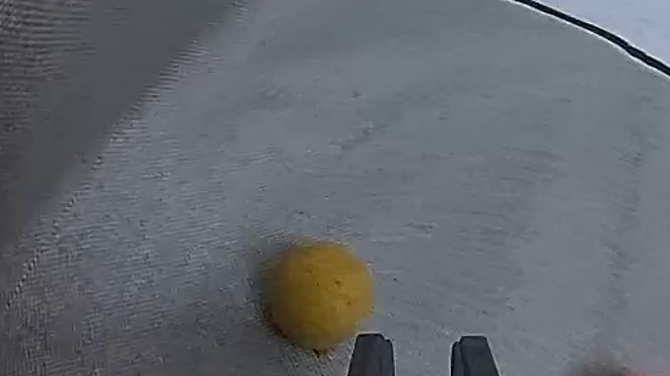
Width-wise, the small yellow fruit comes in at 3 centimetres.
